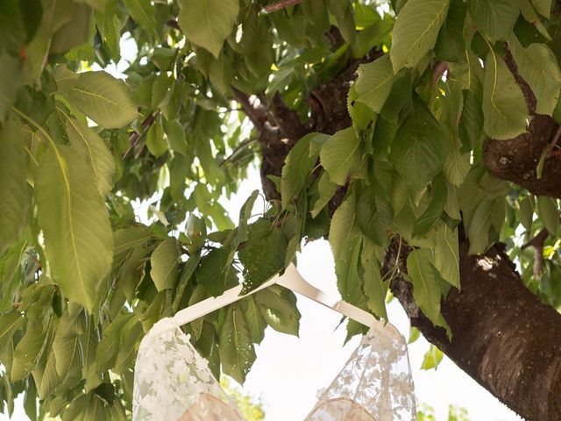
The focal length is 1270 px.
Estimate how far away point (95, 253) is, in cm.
142.5
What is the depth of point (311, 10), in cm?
242.9
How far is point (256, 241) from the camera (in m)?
2.181
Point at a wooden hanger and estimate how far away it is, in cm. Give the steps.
Pixel: (281, 281)
Opposite edges: (171, 317), (371, 314)
Apparent span = √((371 − 171)² + (317 − 314)²) = 200 px
True span ≈ 34.0 cm
Distance from the camera = focal length × true span / apparent span = 1270 × 34.0 / 200 = 215.9 cm
